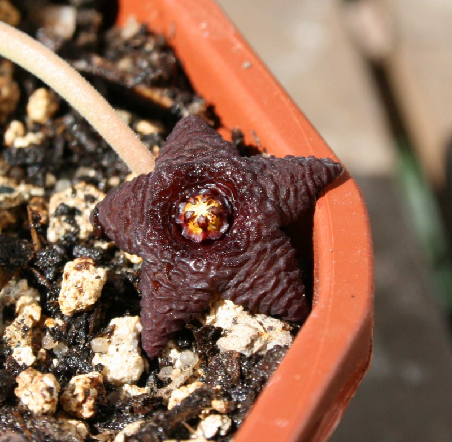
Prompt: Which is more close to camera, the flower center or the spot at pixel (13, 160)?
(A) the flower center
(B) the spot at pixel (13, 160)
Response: A

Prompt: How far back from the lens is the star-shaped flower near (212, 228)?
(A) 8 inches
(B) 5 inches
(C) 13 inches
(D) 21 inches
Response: B

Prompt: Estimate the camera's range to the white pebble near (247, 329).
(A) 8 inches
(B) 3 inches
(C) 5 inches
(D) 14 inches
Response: C

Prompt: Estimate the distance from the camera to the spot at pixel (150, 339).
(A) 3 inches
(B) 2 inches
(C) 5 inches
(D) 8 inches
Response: C

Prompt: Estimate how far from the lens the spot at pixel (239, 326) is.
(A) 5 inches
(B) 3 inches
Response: A

